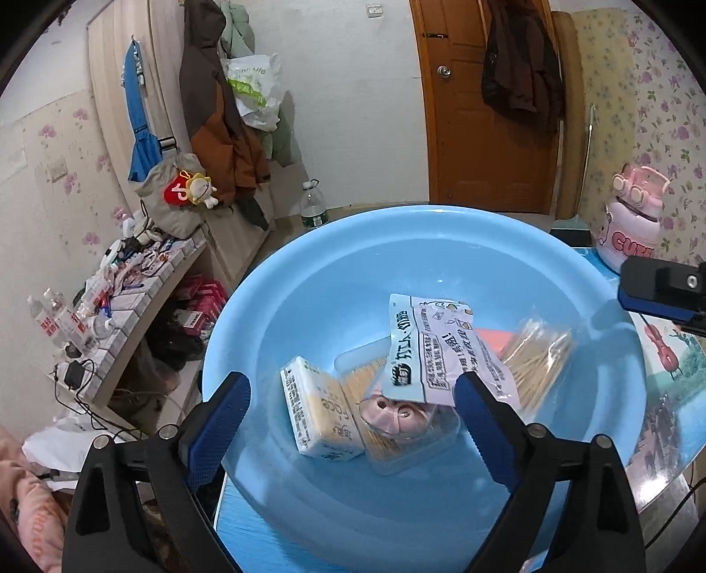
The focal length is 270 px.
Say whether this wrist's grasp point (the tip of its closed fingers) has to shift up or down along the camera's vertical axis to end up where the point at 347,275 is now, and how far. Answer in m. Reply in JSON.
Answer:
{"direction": "up", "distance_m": 0.055}

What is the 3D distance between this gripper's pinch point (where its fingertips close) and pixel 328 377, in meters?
0.060

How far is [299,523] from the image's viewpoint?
67 millimetres

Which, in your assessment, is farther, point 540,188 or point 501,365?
point 540,188

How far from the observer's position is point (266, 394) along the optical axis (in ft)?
0.487

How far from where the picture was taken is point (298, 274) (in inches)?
8.22

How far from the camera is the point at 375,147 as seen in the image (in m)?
1.385

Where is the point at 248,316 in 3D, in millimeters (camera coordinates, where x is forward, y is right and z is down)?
(167, -67, 12)

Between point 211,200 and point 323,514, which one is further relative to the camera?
point 211,200

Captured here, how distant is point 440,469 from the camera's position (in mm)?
145

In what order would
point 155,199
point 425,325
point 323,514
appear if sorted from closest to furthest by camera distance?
point 323,514
point 425,325
point 155,199

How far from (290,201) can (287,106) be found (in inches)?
24.65

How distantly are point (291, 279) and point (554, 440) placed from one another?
7.56 inches

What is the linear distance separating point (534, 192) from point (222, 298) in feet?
6.352

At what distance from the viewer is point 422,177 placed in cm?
148.8

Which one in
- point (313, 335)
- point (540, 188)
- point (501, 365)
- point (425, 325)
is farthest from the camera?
point (540, 188)

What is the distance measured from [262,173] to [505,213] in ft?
4.850

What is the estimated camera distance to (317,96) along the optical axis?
1186 mm

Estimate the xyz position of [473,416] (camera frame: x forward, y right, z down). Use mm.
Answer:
(88, 45, 44)

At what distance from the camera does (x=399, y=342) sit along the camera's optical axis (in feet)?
0.542

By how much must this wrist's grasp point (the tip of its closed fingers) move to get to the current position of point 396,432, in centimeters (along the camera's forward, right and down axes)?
(-0.3, 2.3, 3.4)

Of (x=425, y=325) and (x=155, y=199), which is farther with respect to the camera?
(x=155, y=199)

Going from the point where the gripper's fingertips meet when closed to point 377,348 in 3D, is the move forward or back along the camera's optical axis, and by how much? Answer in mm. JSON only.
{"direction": "forward", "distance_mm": 70}

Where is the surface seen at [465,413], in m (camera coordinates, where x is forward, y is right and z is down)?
(0.095, 0.045, 0.046)

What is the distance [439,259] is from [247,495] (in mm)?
225

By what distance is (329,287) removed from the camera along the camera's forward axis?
225 mm

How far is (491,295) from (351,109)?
1.462 m
